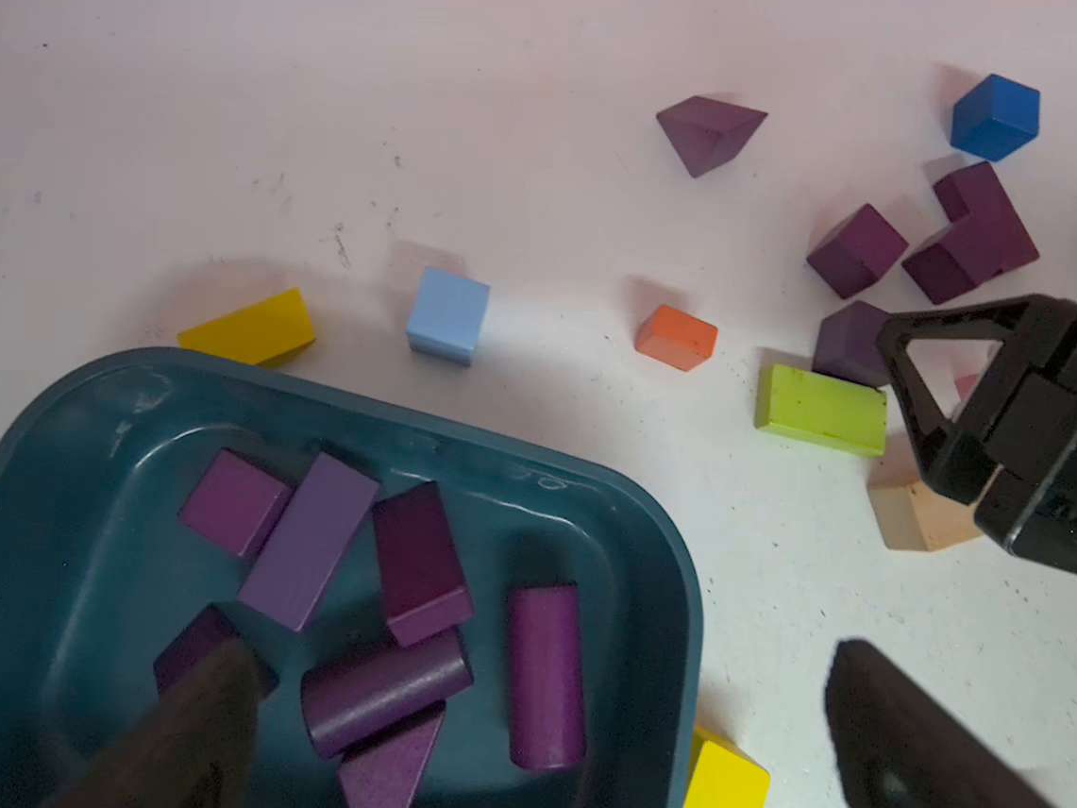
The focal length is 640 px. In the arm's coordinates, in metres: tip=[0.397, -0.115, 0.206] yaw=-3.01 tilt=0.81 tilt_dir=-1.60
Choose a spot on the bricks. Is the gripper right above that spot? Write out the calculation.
Bricks: at (422, 561)
Where the gripper would land: (474, 604)
Gap right in the image ≈ -0.020 m
Gap up in the image ≈ 0.015 m
Image right, in the arm's axes = (cos(yaw), sin(yaw)) = (cos(-3.01), sin(-3.01)) = (-0.991, -0.131)
Image up, in the arm's axes = (-sin(yaw), cos(yaw)) = (0.131, -0.991)
Move = gap right * image right + gap up * image up = -0.020 * (-0.991, -0.131) + 0.015 * (0.131, -0.991) = (0.022, -0.012) m
New position = tip + move = (0.397, -0.115) + (0.022, -0.012) = (0.419, -0.127) m
Distance to move = sqrt(0.022^2 + (-0.012)^2) = 0.025 m
Lined up (within 0.02 m)? 0.025 >= 0.02, so no
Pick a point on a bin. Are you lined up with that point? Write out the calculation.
Bin: at (73, 598)
Where the gripper would land: (474, 604)
Gap right in the image ≈ -0.153 m
Gap up in the image ≈ 0.002 m
Image right, in the arm's axes = (cos(yaw), sin(yaw)) = (cos(-3.01), sin(-3.01)) = (-0.991, -0.131)
Image up, in the arm's axes = (-sin(yaw), cos(yaw)) = (0.131, -0.991)
Move = gap right * image right + gap up * image up = -0.153 * (-0.991, -0.131) + 0.002 * (0.131, -0.991) = (0.152, 0.018) m
New position = tip + move = (0.397, -0.115) + (0.152, 0.018) = (0.549, -0.097) m
Distance to move = sqrt(0.152^2 + 0.018^2) = 0.153 m
Lined up (within 0.02 m)? 0.153 >= 0.02, so no
